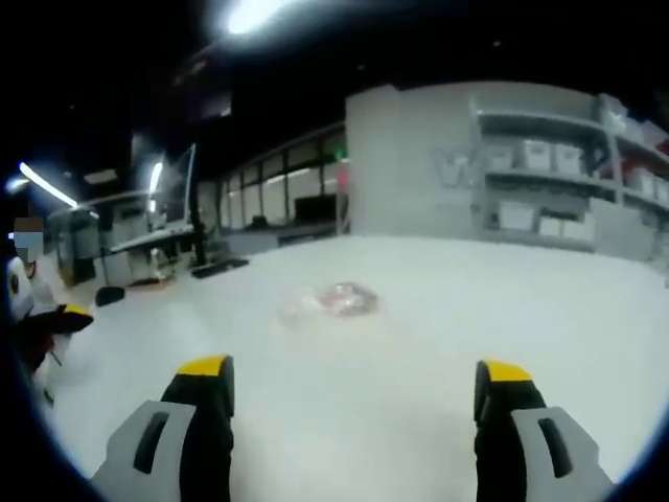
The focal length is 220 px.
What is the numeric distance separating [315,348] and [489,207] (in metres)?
2.489

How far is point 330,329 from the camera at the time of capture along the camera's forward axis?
9.86 inches

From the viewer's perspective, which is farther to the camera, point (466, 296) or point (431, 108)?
point (431, 108)

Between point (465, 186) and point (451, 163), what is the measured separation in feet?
1.115

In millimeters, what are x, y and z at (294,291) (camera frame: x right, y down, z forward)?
(-97, 58, 387)

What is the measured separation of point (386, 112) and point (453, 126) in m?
0.961

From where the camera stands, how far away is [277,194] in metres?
4.114

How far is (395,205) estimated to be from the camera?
9.221ft

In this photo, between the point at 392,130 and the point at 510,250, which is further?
the point at 392,130

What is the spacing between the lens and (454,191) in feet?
7.849

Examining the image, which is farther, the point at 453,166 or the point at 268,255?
the point at 453,166

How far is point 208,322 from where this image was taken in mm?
259

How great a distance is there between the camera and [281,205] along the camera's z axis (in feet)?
13.452

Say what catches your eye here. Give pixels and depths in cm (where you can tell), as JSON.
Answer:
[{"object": "white table", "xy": [544, 314]}, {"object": "resealable bag", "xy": [332, 301], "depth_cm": 33.4}]

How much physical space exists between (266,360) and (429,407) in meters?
0.153

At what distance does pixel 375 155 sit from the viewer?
9.228 ft

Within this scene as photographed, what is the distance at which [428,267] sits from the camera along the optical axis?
50.3 centimetres

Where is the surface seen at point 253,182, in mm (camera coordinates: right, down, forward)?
(-2090, -1682, 4364)
